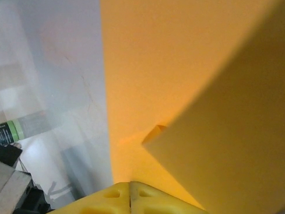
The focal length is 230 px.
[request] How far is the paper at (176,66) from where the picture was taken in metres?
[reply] 0.061m
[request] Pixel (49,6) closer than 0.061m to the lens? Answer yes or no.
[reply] no
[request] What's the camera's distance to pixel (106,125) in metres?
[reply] 0.106m
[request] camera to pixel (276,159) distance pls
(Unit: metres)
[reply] 0.047m
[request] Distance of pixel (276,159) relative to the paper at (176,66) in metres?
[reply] 0.031m
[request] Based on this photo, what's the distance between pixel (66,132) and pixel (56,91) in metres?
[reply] 0.031m
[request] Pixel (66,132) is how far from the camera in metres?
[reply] 0.164m
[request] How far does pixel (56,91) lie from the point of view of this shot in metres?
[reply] 0.152m
